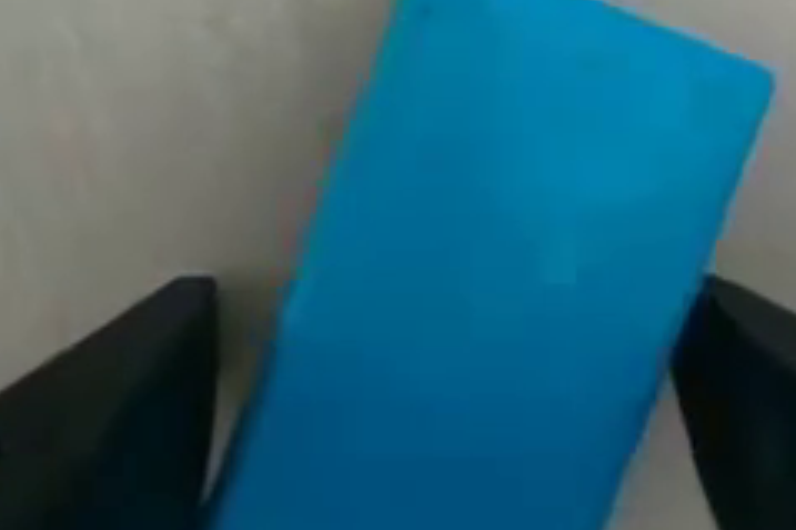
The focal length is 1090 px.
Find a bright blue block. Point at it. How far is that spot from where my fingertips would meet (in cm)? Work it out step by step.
Where the fingertips would meet: at (463, 325), depth: about 10.9 cm
Bright blue block: at (551, 131), depth: about 8.7 cm
Ahead = object depth - fingertip depth = 8.7 - 10.9 = -2.2 cm
Right of the fingertips: about 0.5 cm
Down from the fingertips: about -1.9 cm
Total distance = sqrt(ahead^2 + right^2 + down^2) = sqrt((-2.2)^2 + 0.5^2 + (-1.9)^2) = 2.9 cm
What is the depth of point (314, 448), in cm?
8.7
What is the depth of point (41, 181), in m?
0.106
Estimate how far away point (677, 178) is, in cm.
8.8
